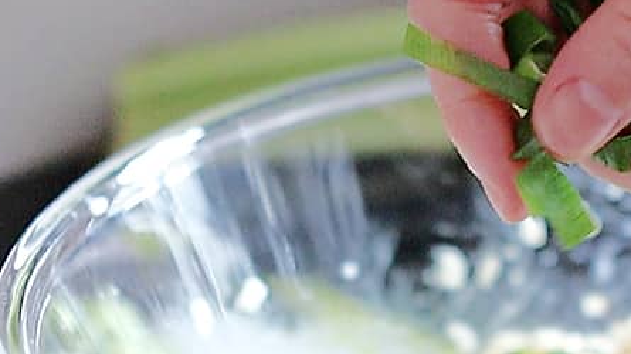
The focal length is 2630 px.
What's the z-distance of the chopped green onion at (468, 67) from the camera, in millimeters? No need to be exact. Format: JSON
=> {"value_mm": 550}
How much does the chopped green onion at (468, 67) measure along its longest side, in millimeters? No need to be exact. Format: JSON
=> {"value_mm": 30}
